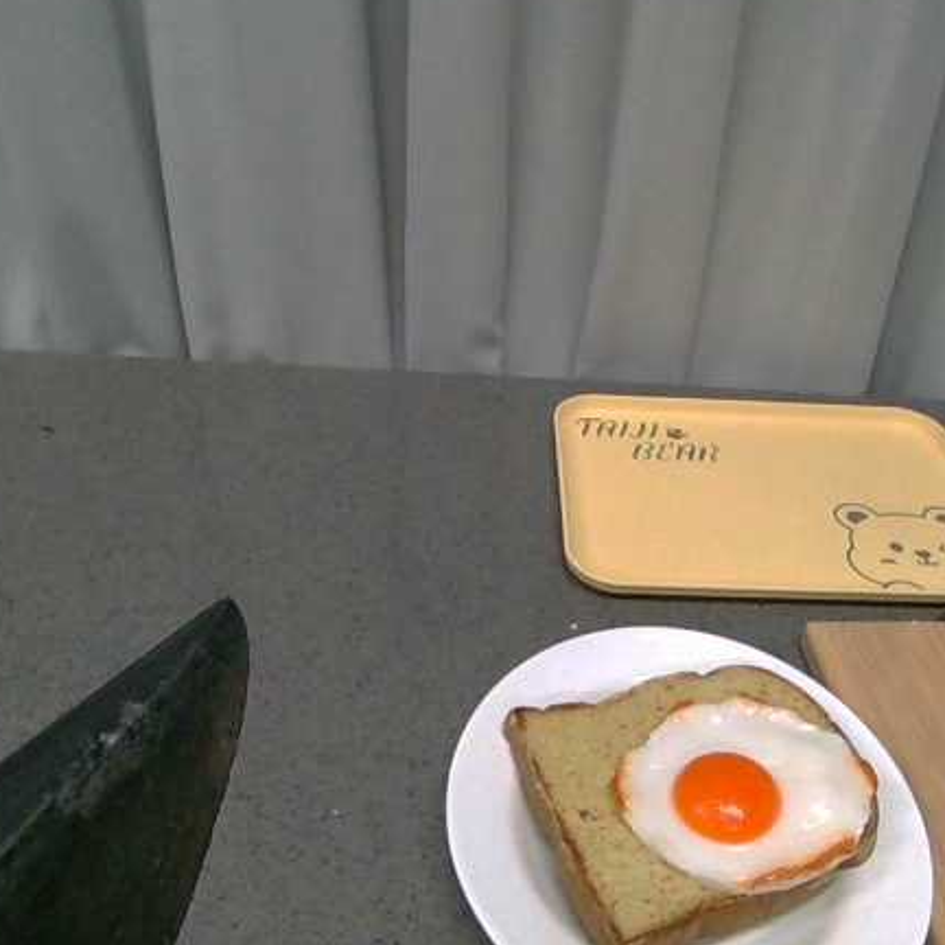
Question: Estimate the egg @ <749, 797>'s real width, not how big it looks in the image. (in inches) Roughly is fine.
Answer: 3in

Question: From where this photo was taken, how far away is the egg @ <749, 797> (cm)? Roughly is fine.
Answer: 33cm

